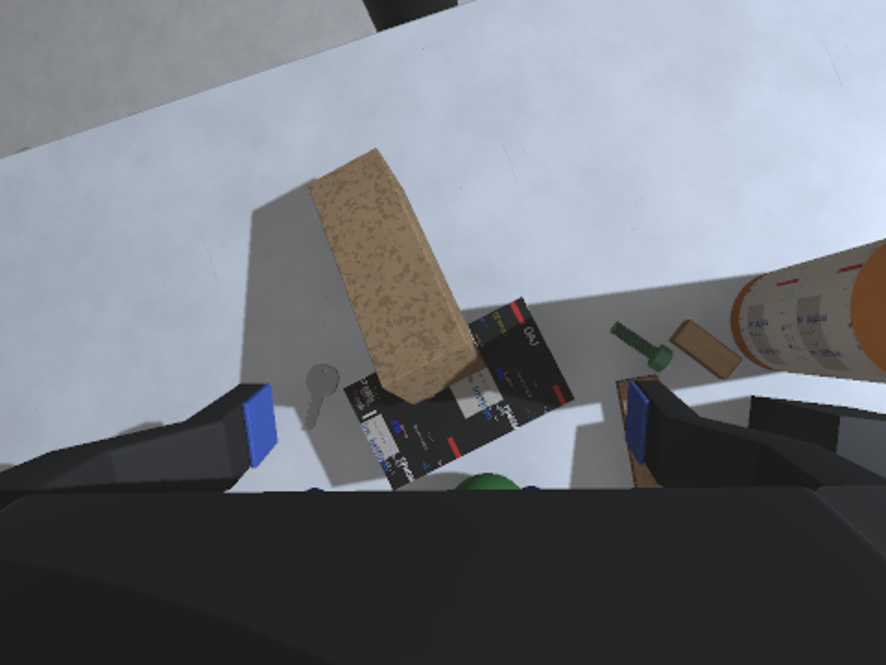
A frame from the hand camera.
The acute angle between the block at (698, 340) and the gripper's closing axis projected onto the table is 38°.
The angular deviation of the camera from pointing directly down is 9°.
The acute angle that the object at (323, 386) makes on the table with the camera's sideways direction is 72°.
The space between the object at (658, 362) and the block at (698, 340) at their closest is 0.5 centimeters.
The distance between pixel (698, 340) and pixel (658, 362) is 3.0 centimeters.
